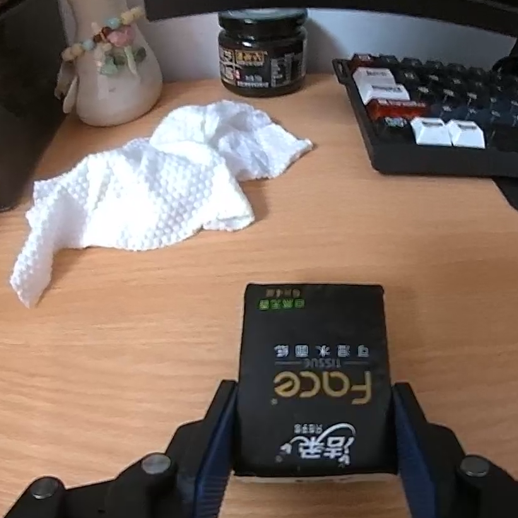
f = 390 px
For a person standing where the camera is and facing the same way, which hand, left or right, is nearer to the keyboard at pixel (498, 125)?
a. right b. left
-> a.
Does moving the black tissue pack at pixel (313, 358) leftward, as the camera sees it, eat into the gap between it and the vase at pixel (106, 55)?
a. yes b. no
-> a.
